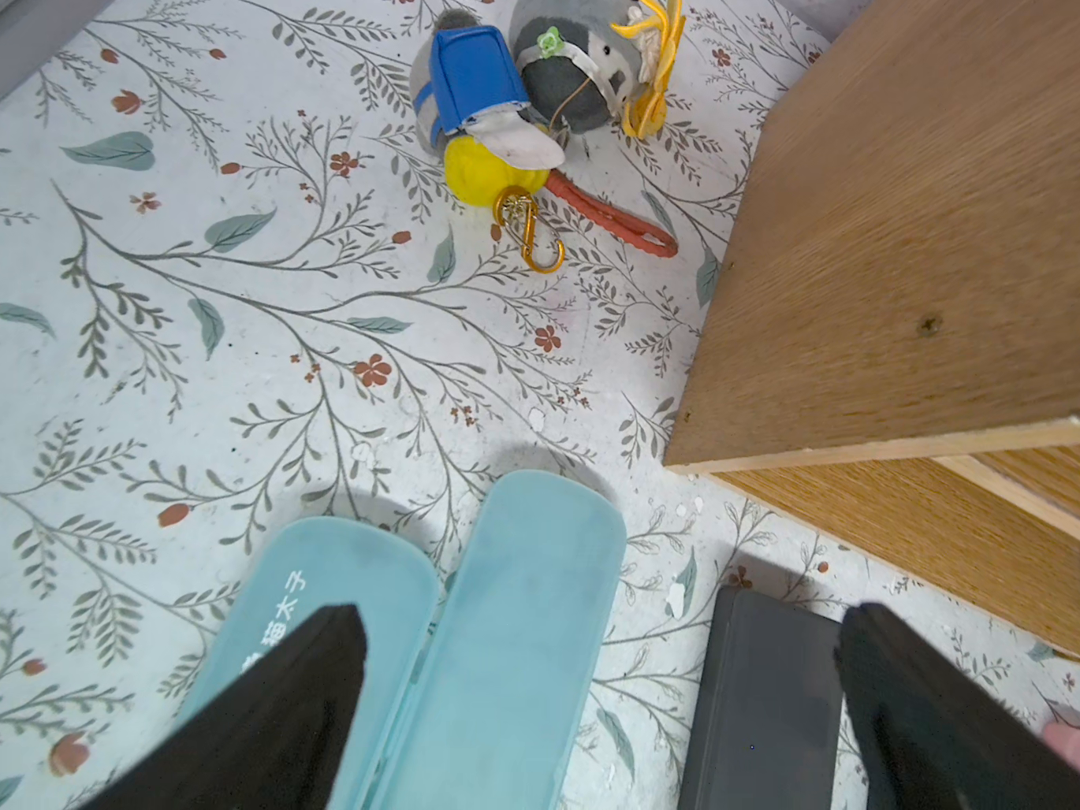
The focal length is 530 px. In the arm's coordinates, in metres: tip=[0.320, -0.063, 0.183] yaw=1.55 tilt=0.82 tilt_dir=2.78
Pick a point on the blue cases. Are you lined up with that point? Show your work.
Blue cases: pixel (519, 603)
Where the gripper would land if lowered vertically: (498, 554)
Error right in the image: about 0.010 m
Error up in the image: about -0.019 m
Image right, in the arm's axes = (cos(yaw), sin(yaw)) = (cos(1.55), sin(1.55)) = (0.021, 1.000)
Image up, in the arm's axes = (-sin(yaw), cos(yaw)) = (-1.000, 0.021)
Move = error right * image right + error up * image up = 0.010 * (0.021, 1.000) + (-0.019) * (-1.000, 0.021) = (0.019, 0.010) m
Goal = tip + move = (0.320, -0.063) + (0.019, 0.010) = (0.339, -0.053) m
Distance to move = sqrt(0.019^2 + 0.010^2) = 0.021 m
Lined up (within 0.02 m)? 0.021 >= 0.02, so no
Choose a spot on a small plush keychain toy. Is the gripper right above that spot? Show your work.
Small plush keychain toy: pixel (551, 71)
Where the gripper would land if lowered vertically: (498, 554)
Error right in the image: about 0.009 m
Error up in the image: about 0.220 m
Image right, in the arm's axes = (cos(yaw), sin(yaw)) = (cos(1.55), sin(1.55)) = (0.021, 1.000)
Image up, in the arm's axes = (-sin(yaw), cos(yaw)) = (-1.000, 0.021)
Move = error right * image right + error up * image up = 0.009 * (0.021, 1.000) + 0.220 * (-1.000, 0.021) = (-0.220, 0.014) m
Goal = tip + move = (0.320, -0.063) + (-0.220, 0.014) = (0.100, -0.049) m
Distance to move = sqrt((-0.220)^2 + 0.014^2) = 0.220 m
Lined up (within 0.02 m)? 0.220 >= 0.02, so no
